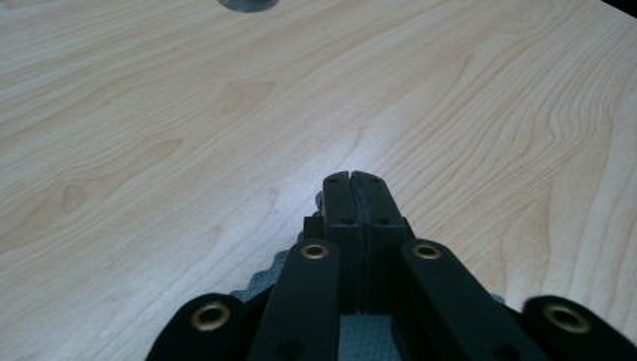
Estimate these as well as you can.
Farther one, point (490, 104) or point (95, 343)?
(A) point (95, 343)
(B) point (490, 104)
B
Quick check: how far is point (367, 277) from point (490, 104)?
(A) 303 millimeters
(B) 182 millimeters
B
What distance is there between point (102, 139) and point (421, 35)?
(A) 224 millimeters
(B) 474 millimeters
A
How far back from the lens is point (367, 277)?
(A) 81 millimeters
(B) 40 millimeters
A
Work out how far point (421, 35) is from the camera's viewpoint.
(A) 1232 millimeters
(B) 419 millimeters
(C) 719 millimeters
(D) 245 millimeters
D
